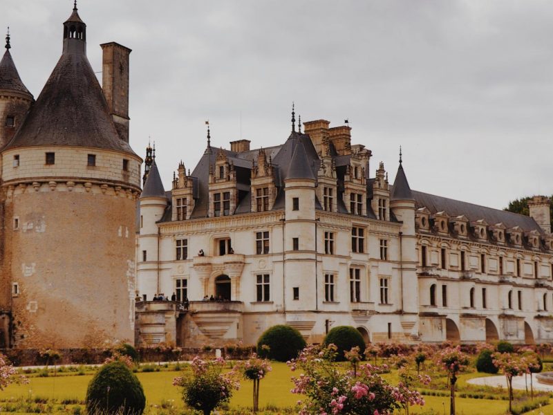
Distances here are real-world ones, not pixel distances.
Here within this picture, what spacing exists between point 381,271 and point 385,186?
5338mm

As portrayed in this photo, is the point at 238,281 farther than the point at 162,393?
Yes

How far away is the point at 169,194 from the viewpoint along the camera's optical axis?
182 feet

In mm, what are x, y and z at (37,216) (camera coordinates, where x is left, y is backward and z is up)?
(10292, -37474, -372)

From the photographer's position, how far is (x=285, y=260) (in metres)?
46.9

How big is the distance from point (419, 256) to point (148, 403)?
127 ft

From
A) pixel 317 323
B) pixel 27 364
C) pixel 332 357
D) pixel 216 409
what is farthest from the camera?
pixel 317 323

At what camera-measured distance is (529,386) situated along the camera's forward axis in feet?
97.1

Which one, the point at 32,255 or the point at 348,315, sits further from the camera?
the point at 348,315

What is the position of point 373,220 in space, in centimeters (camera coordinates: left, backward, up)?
(-573, -5154, -75)

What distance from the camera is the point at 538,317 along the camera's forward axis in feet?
229

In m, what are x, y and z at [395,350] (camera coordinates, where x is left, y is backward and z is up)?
(-5.59, -40.94, -6.69)

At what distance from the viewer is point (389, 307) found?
52240 millimetres

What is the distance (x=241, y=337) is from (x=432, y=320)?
48.8 ft

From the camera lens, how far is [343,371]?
14890mm

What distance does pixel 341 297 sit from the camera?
48703 millimetres

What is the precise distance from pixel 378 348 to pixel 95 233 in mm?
13197

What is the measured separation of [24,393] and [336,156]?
31.9 metres

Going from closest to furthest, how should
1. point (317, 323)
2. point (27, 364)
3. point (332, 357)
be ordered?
point (332, 357) → point (27, 364) → point (317, 323)

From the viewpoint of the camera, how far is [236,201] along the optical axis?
4966 centimetres

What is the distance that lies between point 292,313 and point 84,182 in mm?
14212

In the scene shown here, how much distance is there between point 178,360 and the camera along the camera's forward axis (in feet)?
121
